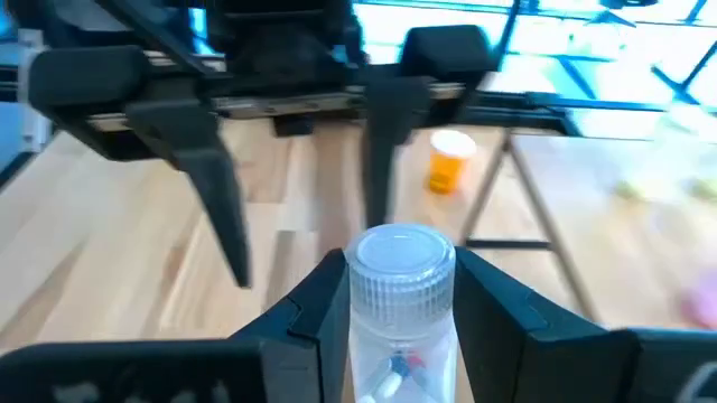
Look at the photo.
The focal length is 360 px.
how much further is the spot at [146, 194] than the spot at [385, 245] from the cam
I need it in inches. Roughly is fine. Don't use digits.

Twelve inches

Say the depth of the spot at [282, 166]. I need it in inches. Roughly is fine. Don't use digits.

Nineteen inches

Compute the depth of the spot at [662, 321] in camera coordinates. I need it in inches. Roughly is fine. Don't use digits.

Eight inches

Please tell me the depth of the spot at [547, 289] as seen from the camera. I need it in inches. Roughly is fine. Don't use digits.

Fifteen inches

